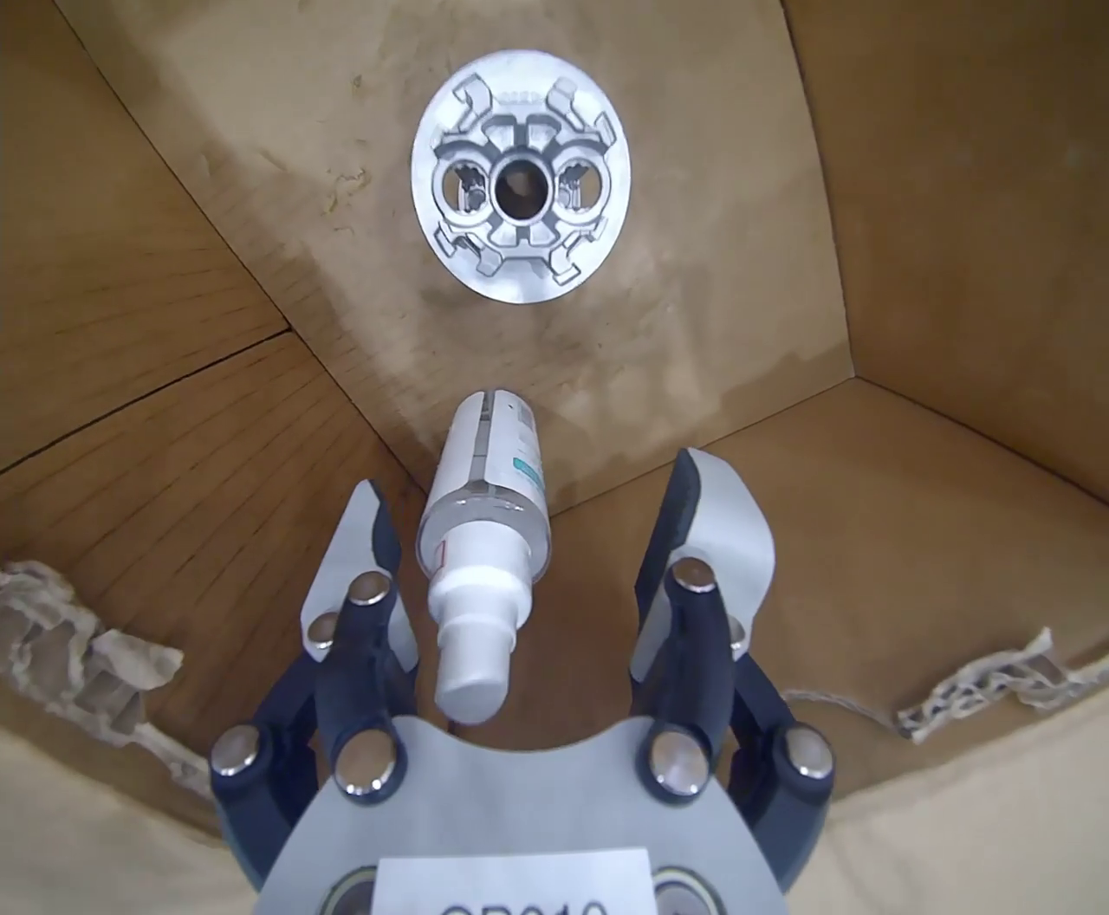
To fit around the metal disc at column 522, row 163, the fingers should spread 7.9 cm.
